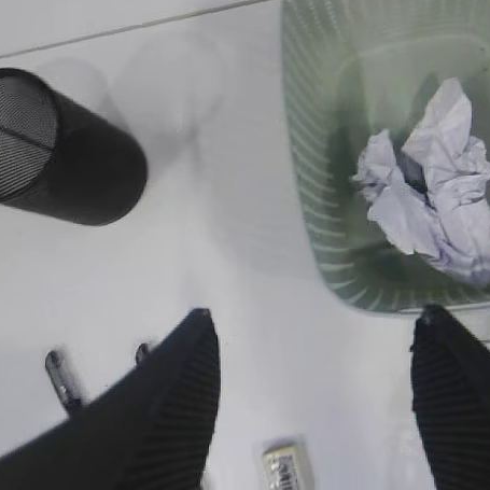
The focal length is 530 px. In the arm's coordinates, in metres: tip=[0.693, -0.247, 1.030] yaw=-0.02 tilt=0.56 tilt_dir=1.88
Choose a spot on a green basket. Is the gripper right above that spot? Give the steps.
Green basket: at (320, 221)
Where the gripper would land: (375, 284)
Offset right in the picture ≈ -0.029 m
Offset up in the picture ≈ 0.037 m
Picture right, in the arm's axes = (cos(yaw), sin(yaw)) = (cos(-0.02), sin(-0.02)) = (1.000, -0.020)
Picture up, in the arm's axes = (-sin(yaw), cos(yaw)) = (0.020, 1.000)
Move = offset right · picture right + offset up · picture up = -0.029 · (1.000, -0.020) + 0.037 · (0.020, 1.000) = (-0.028, 0.038) m
Target = tip + move = (0.693, -0.247) + (-0.028, 0.038) = (0.665, -0.209) m
Distance to move = √((-0.028)² + 0.038²) = 0.047 m
Lined up (within 0.02 m)? 0.047 ≥ 0.02, so no
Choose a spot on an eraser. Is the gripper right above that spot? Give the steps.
Eraser: at (288, 467)
Where the gripper would land: (375, 284)
Offset right in the picture ≈ -0.059 m
Offset up in the picture ≈ -0.114 m
Picture right, in the arm's axes = (cos(yaw), sin(yaw)) = (cos(-0.02), sin(-0.02)) = (1.000, -0.020)
Picture up, in the arm's axes = (-sin(yaw), cos(yaw)) = (0.020, 1.000)
Move = offset right · picture right + offset up · picture up = -0.059 · (1.000, -0.020) + (-0.114) · (0.020, 1.000) = (-0.061, -0.113) m
Target = tip + move = (0.693, -0.247) + (-0.061, -0.113) = (0.632, -0.360) m
Distance to move = √((-0.061)² + (-0.113)²) = 0.128 m
Lined up (within 0.02 m)? 0.128 ≥ 0.02, so no
